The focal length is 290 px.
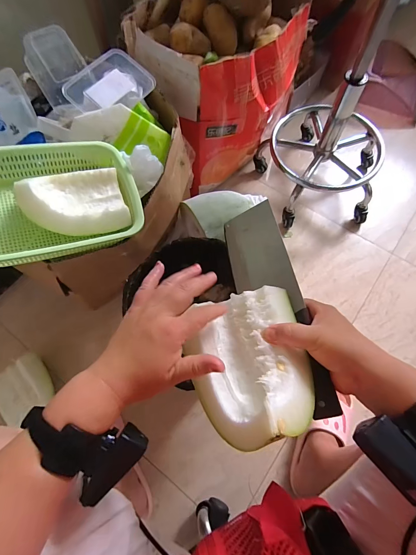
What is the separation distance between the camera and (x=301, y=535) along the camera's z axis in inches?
12.29

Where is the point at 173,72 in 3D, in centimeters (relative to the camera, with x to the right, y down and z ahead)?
(-7.4, -44.3, 63.5)

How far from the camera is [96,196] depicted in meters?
0.55

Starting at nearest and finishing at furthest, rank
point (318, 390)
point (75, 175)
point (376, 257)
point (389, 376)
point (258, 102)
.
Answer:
1. point (389, 376)
2. point (318, 390)
3. point (75, 175)
4. point (258, 102)
5. point (376, 257)

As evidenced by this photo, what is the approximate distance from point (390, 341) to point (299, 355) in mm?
562

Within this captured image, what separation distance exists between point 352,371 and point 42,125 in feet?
2.28

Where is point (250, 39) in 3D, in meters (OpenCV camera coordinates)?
(0.105, -0.595, 0.737)

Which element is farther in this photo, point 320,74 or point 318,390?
point 320,74

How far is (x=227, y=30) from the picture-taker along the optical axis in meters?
0.69

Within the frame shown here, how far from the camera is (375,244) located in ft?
2.79

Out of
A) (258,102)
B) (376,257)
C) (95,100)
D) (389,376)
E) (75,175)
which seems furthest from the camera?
(376,257)

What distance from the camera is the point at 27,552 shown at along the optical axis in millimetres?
241

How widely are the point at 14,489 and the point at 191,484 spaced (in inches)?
19.85

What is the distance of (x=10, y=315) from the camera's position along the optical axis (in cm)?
78.6

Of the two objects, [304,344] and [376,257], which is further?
[376,257]

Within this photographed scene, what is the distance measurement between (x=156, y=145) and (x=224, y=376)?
50.6 cm

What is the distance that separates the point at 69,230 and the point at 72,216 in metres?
0.02

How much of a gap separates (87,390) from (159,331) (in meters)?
0.08

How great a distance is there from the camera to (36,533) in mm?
247

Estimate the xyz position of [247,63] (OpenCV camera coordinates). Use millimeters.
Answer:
(83, -452, 623)

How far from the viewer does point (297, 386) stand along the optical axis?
29.9 centimetres

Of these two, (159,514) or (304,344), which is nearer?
(304,344)

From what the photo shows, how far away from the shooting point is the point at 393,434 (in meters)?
0.26
